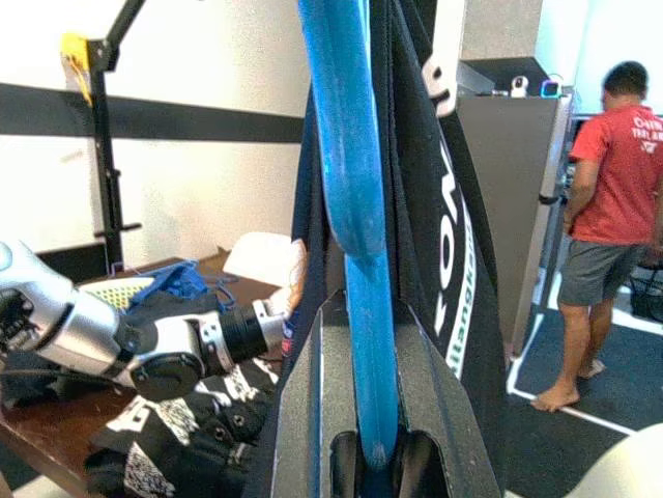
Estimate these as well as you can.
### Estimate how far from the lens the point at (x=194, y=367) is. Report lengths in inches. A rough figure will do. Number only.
16

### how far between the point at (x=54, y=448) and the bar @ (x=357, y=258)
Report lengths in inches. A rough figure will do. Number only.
24

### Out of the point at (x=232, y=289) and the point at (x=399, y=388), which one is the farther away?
point at (x=232, y=289)

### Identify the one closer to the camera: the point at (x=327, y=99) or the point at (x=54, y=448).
point at (x=327, y=99)

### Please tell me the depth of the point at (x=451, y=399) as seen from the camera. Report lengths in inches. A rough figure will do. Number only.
3

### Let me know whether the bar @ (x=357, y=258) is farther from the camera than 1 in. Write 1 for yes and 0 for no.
1

